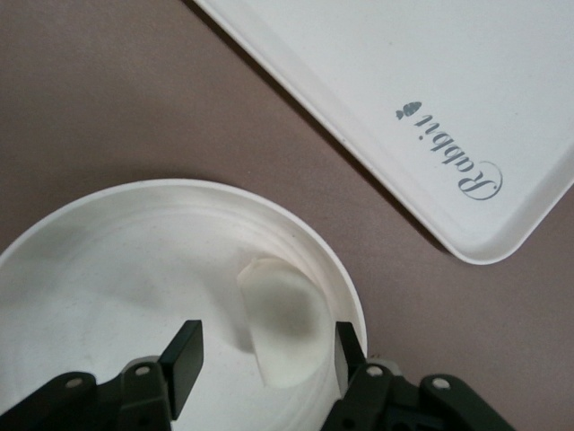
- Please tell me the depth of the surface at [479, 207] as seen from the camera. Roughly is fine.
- The surface at [479, 207] has a depth from the camera of 22 cm.
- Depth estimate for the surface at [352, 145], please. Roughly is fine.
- The depth of the surface at [352, 145] is 20 cm.
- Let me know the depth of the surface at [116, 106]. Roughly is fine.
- From where the picture was taken, the surface at [116, 106] is about 17 cm away.
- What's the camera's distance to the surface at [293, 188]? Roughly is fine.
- The camera depth at the surface at [293, 188] is 19 cm.
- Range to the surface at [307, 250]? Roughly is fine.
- From the lens, the surface at [307, 250] is about 19 cm away.
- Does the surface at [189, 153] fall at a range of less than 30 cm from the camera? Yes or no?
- yes
